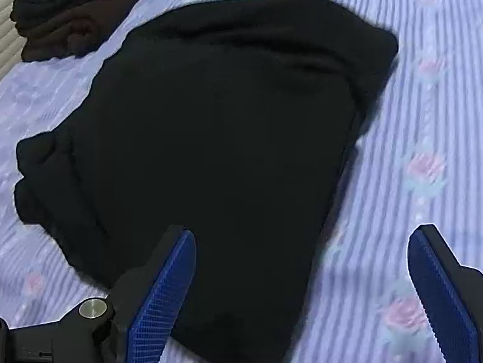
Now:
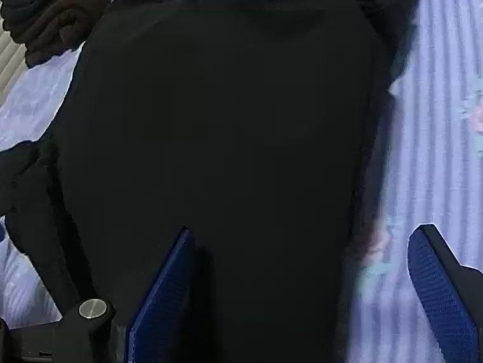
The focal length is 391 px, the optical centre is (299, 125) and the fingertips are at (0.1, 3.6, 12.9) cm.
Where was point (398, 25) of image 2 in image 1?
[369, 102]
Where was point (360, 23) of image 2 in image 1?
[346, 97]
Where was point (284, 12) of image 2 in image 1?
[297, 77]
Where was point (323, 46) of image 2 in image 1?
[321, 105]
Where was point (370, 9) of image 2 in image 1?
[354, 89]
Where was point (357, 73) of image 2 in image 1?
[339, 130]
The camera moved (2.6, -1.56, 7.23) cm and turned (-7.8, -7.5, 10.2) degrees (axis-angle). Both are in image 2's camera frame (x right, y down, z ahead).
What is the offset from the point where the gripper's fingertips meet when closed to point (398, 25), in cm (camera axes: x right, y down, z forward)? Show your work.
In image 1: (369, 102)
Lens distortion: too large to triangulate
Depth by eye ~ 15.9 cm
Right of the camera ~ 4.2 cm
Down from the camera ~ -4.3 cm
From the fingertips = (right, down, depth) - fingertips = (4.2, -4.3, 15.9) - (0.1, 3.6, 12.9) = (4.1, -7.9, 3.0) cm
Would the fingertips close on that exact spot? no
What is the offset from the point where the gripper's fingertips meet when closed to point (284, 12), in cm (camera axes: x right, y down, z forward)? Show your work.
In image 1: (297, 77)
Lens distortion: small
Corrected for the turn = (297, 77) rotated by (7.8, 7.5, -10.2) degrees = (335, 18)
Shift in x = 335 - 284 = 51 px
Pixels from centre = 335 - 299 = 36 px
Depth = (focal length * move right - pixels from centre * move ahead) / shift = (391 * 2.6 - 36 * 7.23) / 51 = (1016.6 - 260.28) / 51 = 756.32 / 51 = 14.8 cm
Right of the camera = (x - centre x) * depth / focal length = (284 - 299) * 14.8 / 391 = -0.6 cm
Down from the camera = (y - centre y) * depth / focal length = (12 - 125) * 14.8 / 391 = -4.3 cm
From the fingertips = (right, down, depth) - fingertips = (-0.6, -4.3, 14.8) - (0.1, 3.6, 12.9) = (-0.7, -7.9, 1.9) cm
Would the fingertips close on that exact spot? no
